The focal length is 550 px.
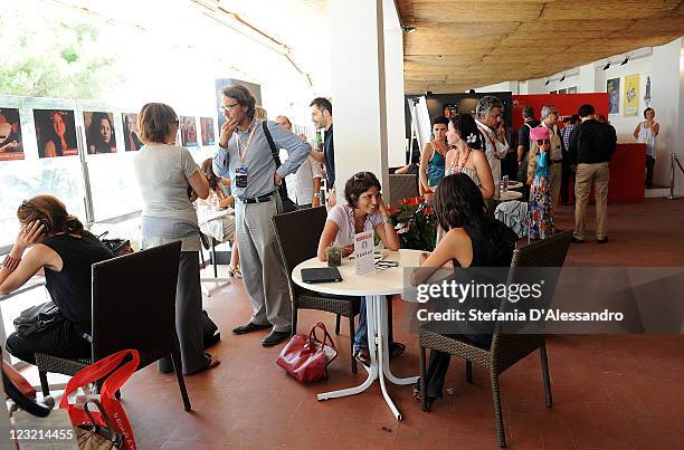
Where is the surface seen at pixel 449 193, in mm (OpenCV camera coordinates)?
(475, -138, 2412)

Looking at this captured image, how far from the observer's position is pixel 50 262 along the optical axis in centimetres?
236

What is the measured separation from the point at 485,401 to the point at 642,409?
2.31 ft

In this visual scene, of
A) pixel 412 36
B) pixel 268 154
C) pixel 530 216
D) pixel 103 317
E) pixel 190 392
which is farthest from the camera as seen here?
pixel 412 36

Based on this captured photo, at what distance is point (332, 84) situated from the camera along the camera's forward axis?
3.77 metres

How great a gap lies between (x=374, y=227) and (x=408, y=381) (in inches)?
33.8

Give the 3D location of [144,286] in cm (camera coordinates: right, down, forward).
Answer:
(-88, 27, 244)

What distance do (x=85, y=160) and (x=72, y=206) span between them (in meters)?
0.33

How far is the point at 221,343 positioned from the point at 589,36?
25.3ft

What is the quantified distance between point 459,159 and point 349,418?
192cm

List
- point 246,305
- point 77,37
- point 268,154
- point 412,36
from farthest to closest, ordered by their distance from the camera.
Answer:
1. point 77,37
2. point 412,36
3. point 246,305
4. point 268,154

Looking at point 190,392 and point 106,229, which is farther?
point 106,229

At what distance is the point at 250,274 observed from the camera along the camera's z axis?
3693mm

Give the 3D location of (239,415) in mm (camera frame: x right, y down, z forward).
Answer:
(-497, 929, 2662)

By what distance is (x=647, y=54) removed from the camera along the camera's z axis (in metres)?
11.2

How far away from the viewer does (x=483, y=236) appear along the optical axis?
2338 mm

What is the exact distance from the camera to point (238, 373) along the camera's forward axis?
3.14 metres

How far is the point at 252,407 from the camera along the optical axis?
2744 millimetres

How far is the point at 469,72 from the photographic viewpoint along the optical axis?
1399 cm

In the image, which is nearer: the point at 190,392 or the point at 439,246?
the point at 439,246

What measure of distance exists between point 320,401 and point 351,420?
252 millimetres

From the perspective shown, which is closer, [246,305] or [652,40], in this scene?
[246,305]

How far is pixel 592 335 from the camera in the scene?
3531 mm
